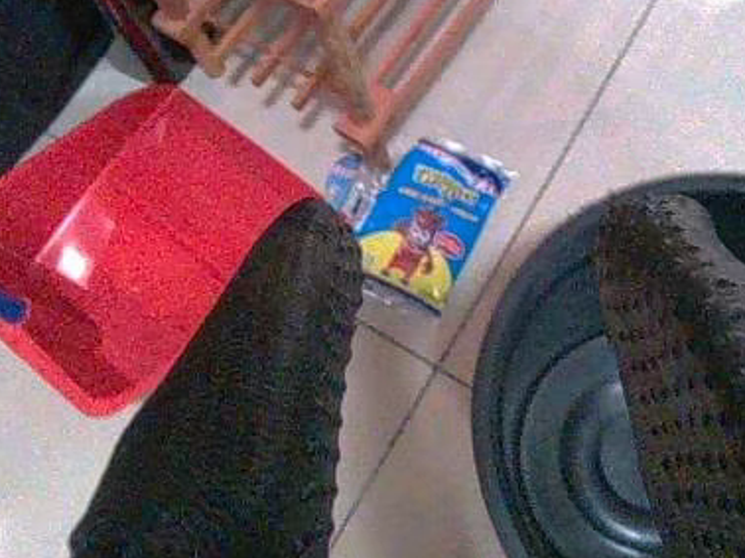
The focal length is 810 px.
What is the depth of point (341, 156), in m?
0.77
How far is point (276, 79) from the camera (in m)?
0.80
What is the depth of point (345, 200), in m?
0.73
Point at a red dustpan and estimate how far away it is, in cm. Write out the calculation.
Location: (115, 241)
Edges: (9, 345), (212, 111)
Apparent span = sqrt((212 - 9)^2 + (345 - 111)^2) = 310 px
True span: about 28.0 cm
Depth = focal length * true span / apparent span = 810 * 28.0 / 310 = 73.2 cm
